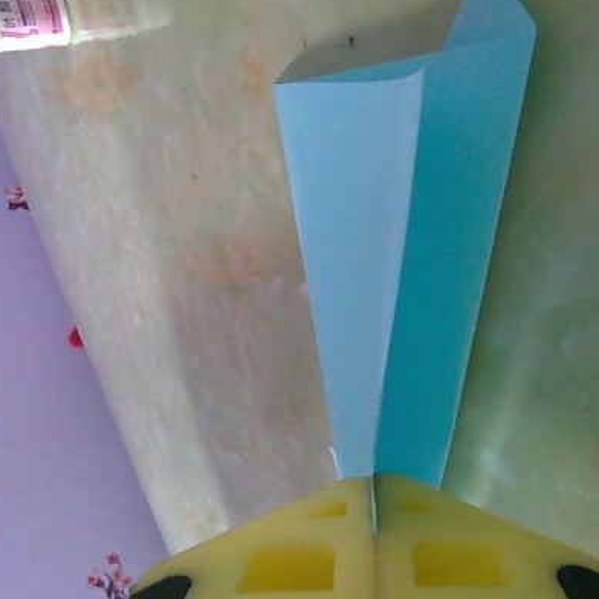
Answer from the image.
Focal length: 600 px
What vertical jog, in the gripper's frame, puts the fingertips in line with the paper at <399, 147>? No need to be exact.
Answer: Up by 5 centimeters.
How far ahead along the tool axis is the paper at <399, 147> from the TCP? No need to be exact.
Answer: Approximately 3 centimeters.
